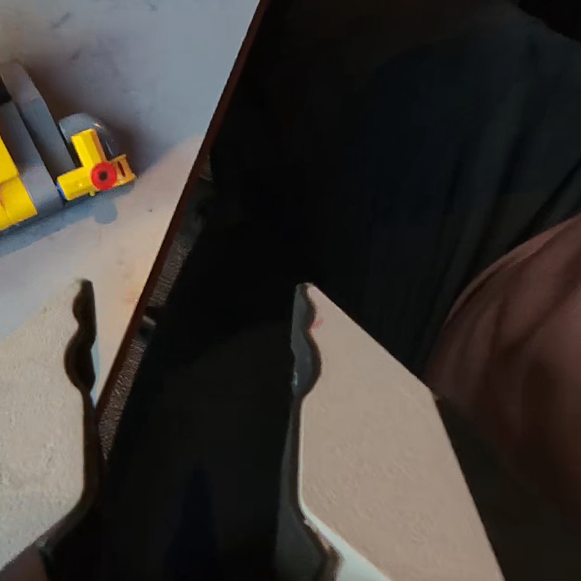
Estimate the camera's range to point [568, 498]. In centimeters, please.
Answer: 18.0 centimeters
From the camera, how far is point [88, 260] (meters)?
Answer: 0.155 meters
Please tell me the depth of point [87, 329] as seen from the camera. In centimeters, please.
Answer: 11.3 centimeters
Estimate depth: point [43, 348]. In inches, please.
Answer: 3.8 inches
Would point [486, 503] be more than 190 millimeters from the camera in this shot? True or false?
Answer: False
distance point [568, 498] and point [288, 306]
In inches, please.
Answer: 6.6 inches
